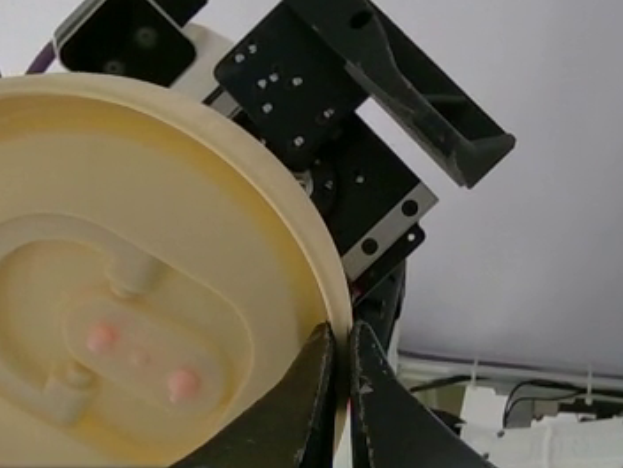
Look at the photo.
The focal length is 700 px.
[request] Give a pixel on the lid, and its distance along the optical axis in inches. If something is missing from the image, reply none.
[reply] (61, 280), 6.3 inches
